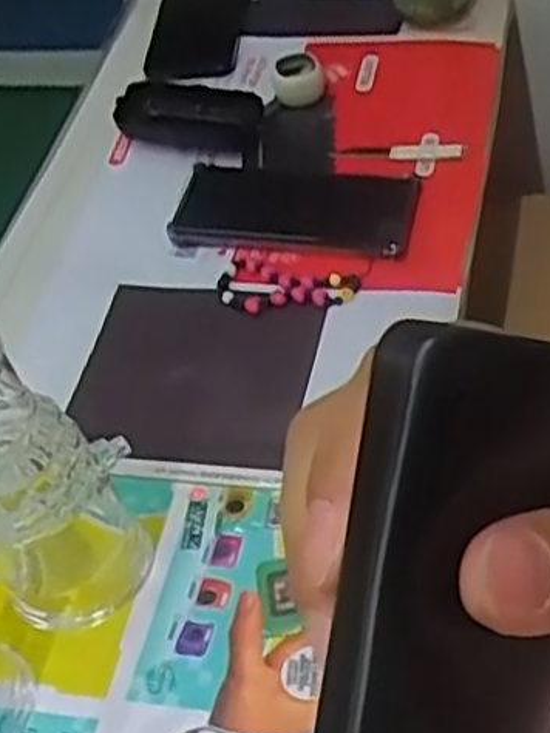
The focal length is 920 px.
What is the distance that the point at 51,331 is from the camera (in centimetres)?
68.9

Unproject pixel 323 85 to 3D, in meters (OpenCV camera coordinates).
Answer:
(0.040, -0.210, 0.741)

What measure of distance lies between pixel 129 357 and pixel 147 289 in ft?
0.15

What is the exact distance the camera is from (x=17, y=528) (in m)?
0.42

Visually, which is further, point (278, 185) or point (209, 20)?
point (209, 20)

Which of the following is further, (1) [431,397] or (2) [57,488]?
(2) [57,488]

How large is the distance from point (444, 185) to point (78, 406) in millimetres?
304

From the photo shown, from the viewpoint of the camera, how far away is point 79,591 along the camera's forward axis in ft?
1.59

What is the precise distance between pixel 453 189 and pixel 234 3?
12.03 inches

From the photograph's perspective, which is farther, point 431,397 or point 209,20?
point 209,20

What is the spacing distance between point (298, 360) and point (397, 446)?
463mm

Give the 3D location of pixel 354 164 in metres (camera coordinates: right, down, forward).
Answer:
(0.059, -0.140, 0.677)

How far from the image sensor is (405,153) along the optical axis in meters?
0.69

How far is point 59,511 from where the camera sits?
43.4 cm

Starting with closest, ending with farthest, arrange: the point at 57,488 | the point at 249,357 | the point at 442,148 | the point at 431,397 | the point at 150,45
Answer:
the point at 431,397
the point at 57,488
the point at 249,357
the point at 442,148
the point at 150,45

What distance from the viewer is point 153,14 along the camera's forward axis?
0.87 meters

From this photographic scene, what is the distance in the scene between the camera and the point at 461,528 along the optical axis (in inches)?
6.21

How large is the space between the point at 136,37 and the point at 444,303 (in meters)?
0.40

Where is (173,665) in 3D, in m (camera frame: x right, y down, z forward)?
(-0.052, 0.154, 0.463)

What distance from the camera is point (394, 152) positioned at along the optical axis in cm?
69.8

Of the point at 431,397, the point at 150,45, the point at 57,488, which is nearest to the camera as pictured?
the point at 431,397

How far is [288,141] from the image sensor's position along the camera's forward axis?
0.72 metres

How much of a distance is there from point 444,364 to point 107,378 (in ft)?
1.71
